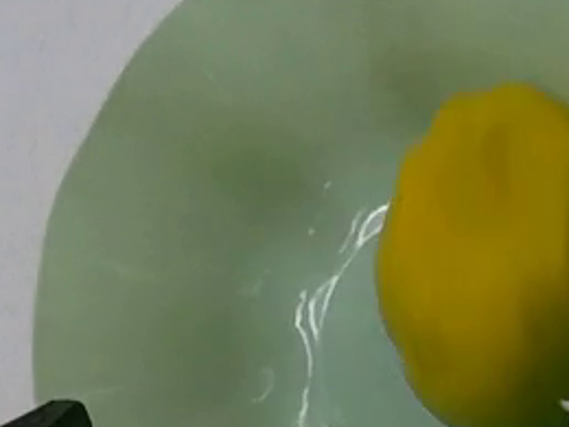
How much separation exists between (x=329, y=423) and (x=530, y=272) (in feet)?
0.364

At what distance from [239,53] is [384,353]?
0.099 m

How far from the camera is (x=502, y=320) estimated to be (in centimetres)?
18.2

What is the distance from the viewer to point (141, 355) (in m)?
0.262

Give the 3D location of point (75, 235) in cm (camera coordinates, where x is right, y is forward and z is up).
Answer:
(-5.9, 25.3, -0.7)

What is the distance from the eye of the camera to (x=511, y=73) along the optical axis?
20.1 cm

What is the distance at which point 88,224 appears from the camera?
9.90 inches

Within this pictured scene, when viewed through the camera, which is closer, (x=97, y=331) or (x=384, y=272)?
(x=384, y=272)

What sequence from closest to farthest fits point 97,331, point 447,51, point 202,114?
point 447,51 < point 202,114 < point 97,331

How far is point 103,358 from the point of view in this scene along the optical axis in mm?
260

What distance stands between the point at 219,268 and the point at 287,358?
36 mm

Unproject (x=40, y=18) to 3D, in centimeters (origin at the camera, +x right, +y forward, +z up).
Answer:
(-8.6, 32.2, 6.8)

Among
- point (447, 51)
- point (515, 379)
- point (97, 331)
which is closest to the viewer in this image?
point (515, 379)

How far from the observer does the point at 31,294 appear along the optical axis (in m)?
0.333

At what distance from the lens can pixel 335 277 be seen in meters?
0.265

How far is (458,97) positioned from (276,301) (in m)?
0.094

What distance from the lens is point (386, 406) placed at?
0.260m

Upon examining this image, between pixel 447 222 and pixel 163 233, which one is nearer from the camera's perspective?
pixel 447 222

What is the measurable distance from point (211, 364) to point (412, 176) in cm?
10.3

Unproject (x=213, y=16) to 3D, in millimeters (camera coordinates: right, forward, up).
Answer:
(-17, 221, 48)

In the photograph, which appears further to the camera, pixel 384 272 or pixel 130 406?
pixel 130 406

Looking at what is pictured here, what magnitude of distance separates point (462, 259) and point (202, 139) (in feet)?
0.290

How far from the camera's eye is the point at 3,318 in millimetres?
341
